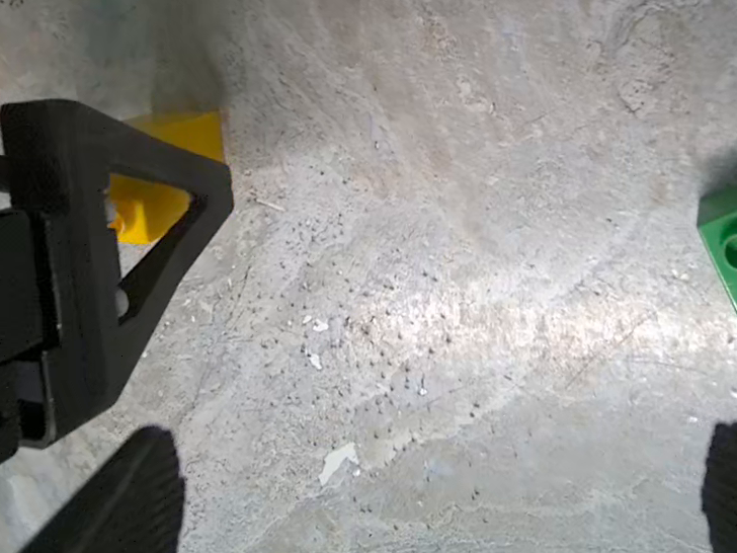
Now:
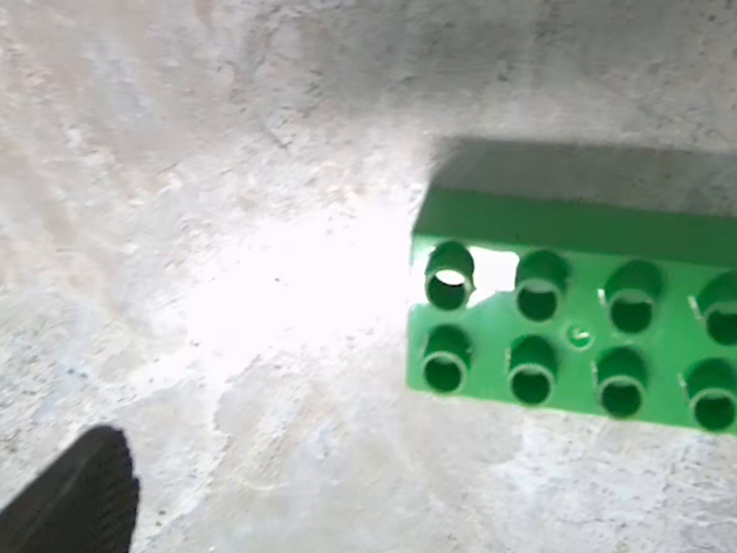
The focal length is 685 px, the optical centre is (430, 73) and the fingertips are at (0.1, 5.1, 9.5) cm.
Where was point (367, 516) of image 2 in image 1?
[656, 438]
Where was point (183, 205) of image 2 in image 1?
[541, 150]
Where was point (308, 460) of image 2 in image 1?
[610, 379]
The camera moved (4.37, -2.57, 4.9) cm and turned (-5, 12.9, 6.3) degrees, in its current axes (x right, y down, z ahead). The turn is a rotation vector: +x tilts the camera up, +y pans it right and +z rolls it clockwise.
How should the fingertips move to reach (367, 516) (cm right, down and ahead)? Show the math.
Match in image 1: (656, 438)
Lens distortion: small
Without the rotation = (656, 438) rotated by (5, -12.9, -6.3) degrees = (521, 332)
Parallax in y = 332 − 516 = -184 px
Pixels from centre = 332 − 73 = 259 px
Depth = (focal length × move down − pixels from centre × move ahead) ÷ parallax = (685 × (-2.57) − 259 × 4.9) ÷ (-184) = (-1760.45 − 1269.1) ÷ (-184) = -3029.55 ÷ (-184) = 16.5 cm
Right of the camera ≈ -1.5 cm
Down from the camera ≈ 10.0 cm
From the fingertips = (right, down, depth) − fingertips = (-1.5, 10.0, 16.5) − (0.1, 5.1, 9.5) = (-1.6, 4.9, 7.0) cm
Is that point where the fingertips would close? no
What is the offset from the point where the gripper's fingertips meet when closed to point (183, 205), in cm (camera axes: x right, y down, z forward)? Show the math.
Match in image 1: (541, 150)
Lens distortion: small
Without the rotation = (541, 150) rotated by (5, -12.9, -6.3) degrees = (390, 85)
Parallax in x = 390 − 183 = 207 px
Pixels from centre = 390 − 430 = -40 px
Depth = (focal length × move right − pixels from centre × move ahead) ÷ parallax = (685 × 4.37 − (-40) × 4.9) ÷ 207 = (2993.45 − (-196)) ÷ 207 = 3189.45 ÷ 207 = 15.4 cm
Right of the camera ≈ -5.6 cm
Down from the camera ≈ 2.8 cm
From the fingertips = (right, down, depth) − fingertips = (-5.6, 2.8, 15.4) − (0.1, 5.1, 9.5) = (-5.7, -2.3, 5.9) cm
Is that point where the fingertips would close? no
